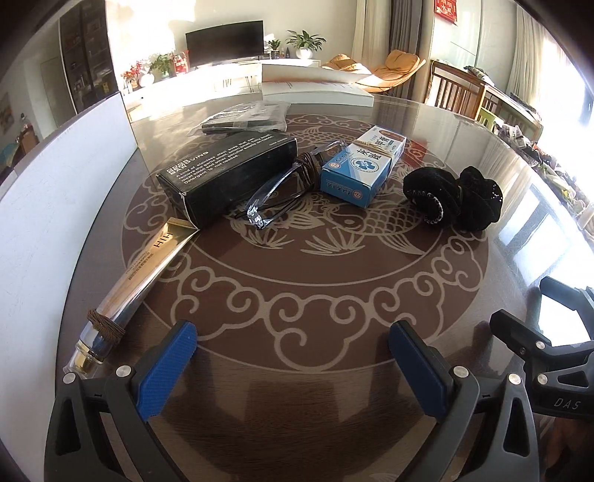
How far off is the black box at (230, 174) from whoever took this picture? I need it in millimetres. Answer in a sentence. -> The black box at (230, 174) sits about 143mm away.
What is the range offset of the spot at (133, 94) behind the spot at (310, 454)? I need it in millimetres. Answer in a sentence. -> I'd say 1596mm.
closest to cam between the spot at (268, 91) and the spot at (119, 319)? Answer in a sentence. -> The spot at (119, 319) is closest.
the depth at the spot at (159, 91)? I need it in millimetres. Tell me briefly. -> Looks like 1749mm.
